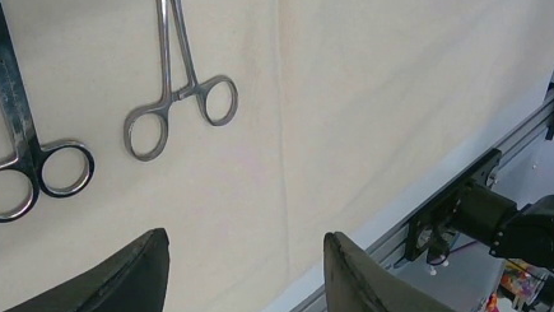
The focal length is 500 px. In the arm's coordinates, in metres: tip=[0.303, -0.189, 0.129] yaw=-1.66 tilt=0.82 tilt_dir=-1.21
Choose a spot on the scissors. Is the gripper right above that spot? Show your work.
Scissors: pixel (28, 158)
Spot straight below the gripper: (75, 120)
Offset right in the image: about -0.023 m
Offset up in the image: about -0.009 m
Image right, in the arm's axes = (cos(yaw), sin(yaw)) = (cos(-1.66), sin(-1.66)) = (-0.089, -0.996)
Image up, in the arm's axes = (-sin(yaw), cos(yaw)) = (0.996, -0.089)
Move = offset right * image right + offset up * image up = -0.023 * (-0.089, -0.996) + (-0.009) * (0.996, -0.089) = (-0.007, 0.024) m
New position = tip + move = (0.303, -0.189) + (-0.007, 0.024) = (0.296, -0.165) m
Length of the move = sqrt((-0.007)^2 + 0.024^2) = 0.025 m
Lined up (within 0.02 m)? 0.025 >= 0.02, so no
